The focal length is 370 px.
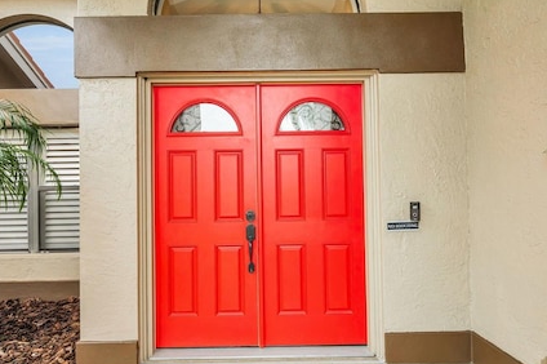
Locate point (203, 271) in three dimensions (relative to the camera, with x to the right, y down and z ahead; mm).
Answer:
(-614, 774, 3180)

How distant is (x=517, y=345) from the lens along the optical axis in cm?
258

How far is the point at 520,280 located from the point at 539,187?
2.14ft

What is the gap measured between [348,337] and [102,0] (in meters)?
3.51

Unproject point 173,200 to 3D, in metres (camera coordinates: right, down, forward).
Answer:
(-0.87, 0.16, 3.17)

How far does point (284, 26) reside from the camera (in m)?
3.03

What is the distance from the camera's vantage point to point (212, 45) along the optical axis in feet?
9.90

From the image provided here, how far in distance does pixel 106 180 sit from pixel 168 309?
47.9 inches

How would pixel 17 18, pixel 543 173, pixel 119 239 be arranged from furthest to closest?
pixel 17 18 → pixel 119 239 → pixel 543 173

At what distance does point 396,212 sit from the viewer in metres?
3.05

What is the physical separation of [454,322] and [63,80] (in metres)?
4.97

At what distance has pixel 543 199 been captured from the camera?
2.35 meters

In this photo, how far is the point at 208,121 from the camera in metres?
3.22

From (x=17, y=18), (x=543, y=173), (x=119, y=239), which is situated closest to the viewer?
(x=543, y=173)

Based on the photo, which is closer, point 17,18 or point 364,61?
point 364,61

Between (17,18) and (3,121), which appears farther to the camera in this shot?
(17,18)

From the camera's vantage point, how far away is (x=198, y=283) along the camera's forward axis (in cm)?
318

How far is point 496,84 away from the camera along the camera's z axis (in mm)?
2737

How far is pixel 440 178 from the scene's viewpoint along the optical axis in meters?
3.07

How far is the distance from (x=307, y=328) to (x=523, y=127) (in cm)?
223

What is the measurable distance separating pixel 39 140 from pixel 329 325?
9.94ft

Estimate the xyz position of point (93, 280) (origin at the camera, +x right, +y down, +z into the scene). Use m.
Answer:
(-1.46, 0.80, 2.93)

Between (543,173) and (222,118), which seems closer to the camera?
(543,173)
